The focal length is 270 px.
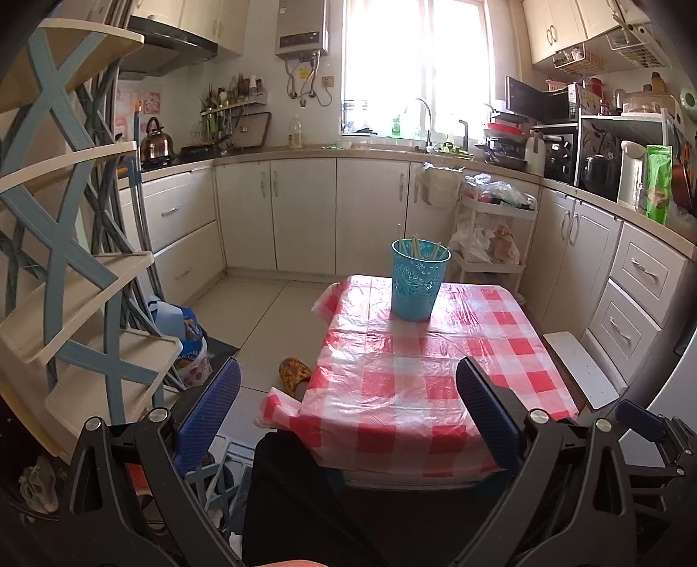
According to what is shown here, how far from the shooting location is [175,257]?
1149 millimetres

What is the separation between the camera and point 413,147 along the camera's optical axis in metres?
1.60

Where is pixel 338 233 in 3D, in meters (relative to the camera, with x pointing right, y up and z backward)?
(-0.046, 0.269, -1.435)

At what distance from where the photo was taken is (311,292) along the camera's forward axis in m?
1.52

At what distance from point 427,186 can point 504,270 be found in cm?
54.0

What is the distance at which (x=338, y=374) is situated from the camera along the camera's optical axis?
1.455 ft

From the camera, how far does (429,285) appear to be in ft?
1.79

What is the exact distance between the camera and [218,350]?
3.409 feet

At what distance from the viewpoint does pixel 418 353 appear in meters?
0.50

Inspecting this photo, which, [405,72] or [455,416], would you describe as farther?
[405,72]

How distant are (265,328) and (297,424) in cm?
92.3

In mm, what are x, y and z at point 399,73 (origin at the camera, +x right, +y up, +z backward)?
(370, 1486, -1439)

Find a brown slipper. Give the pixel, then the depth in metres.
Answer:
[294,375], 0.914 metres

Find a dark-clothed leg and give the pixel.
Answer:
[292,493]

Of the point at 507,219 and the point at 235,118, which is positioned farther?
the point at 235,118

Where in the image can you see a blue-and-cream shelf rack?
(74,279)

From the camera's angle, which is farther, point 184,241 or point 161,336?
point 184,241

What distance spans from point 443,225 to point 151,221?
141.6 cm

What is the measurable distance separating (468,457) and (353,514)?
1.358 feet

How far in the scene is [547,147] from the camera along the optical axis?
43.66 inches
